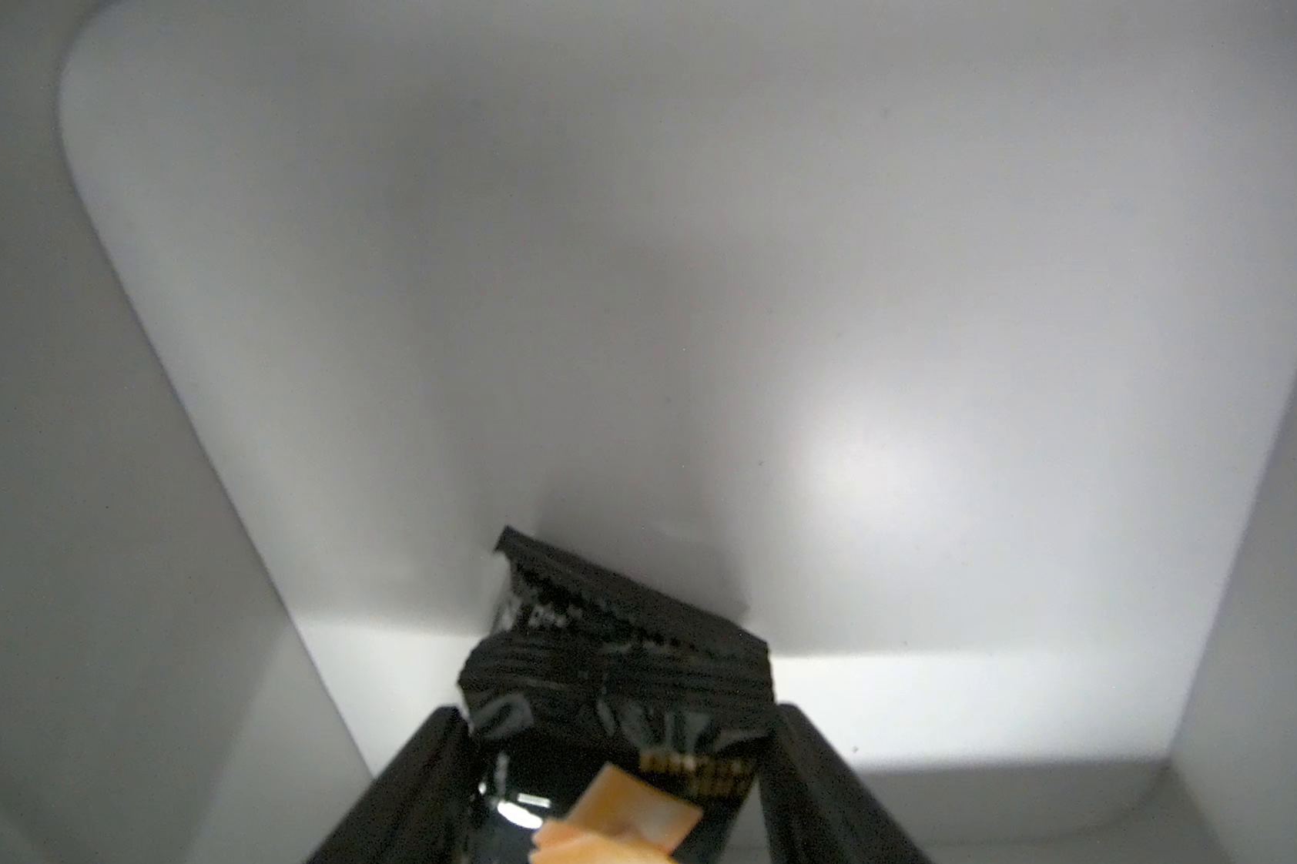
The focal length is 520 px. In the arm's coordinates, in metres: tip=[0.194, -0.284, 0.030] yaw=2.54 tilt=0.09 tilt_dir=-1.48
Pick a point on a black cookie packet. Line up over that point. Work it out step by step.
Black cookie packet: at (620, 664)
Going straight down, the gripper lands at: (599, 741)
Error right in the image ~ 0.004 m
Error up in the image ~ 0.021 m
Image right, in the arm's axes = (cos(yaw), sin(yaw)) = (cos(2.54), sin(2.54)) = (-0.824, 0.566)
Image up, in the arm's axes = (-sin(yaw), cos(yaw)) = (-0.566, -0.824)
Move = error right * image right + error up * image up = 0.004 * (-0.824, 0.566) + 0.021 * (-0.566, -0.824) = (-0.015, -0.015) m
New position = tip + move = (0.194, -0.284) + (-0.015, -0.015) = (0.179, -0.299) m
Distance to move = sqrt((-0.015)**2 + (-0.015)**2) = 0.021 m
Lined up already (within 0.02 m)? 0.021 >= 0.02, so no
